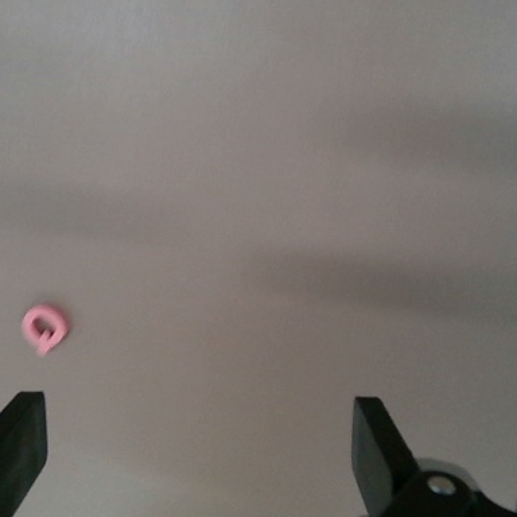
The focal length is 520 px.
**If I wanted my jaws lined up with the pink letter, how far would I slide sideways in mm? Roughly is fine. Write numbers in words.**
Left one hundred thirty millimetres

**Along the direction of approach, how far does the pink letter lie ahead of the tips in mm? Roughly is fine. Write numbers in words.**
Two hundred twenty-four millimetres

